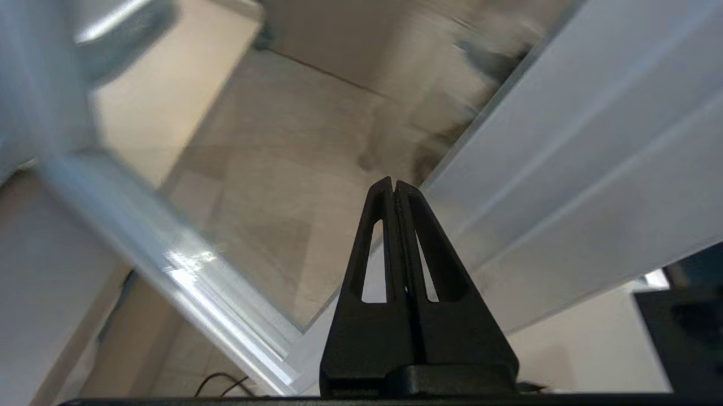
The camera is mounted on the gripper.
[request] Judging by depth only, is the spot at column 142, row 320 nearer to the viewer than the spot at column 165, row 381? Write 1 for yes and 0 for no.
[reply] 1
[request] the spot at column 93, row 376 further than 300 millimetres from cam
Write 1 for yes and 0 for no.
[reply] 1
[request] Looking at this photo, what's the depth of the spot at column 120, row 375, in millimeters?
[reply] Its depth is about 716 millimetres.
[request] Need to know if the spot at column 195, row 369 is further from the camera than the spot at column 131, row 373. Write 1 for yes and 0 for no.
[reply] 1
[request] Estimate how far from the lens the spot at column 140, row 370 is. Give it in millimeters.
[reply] Looks like 746 millimetres.
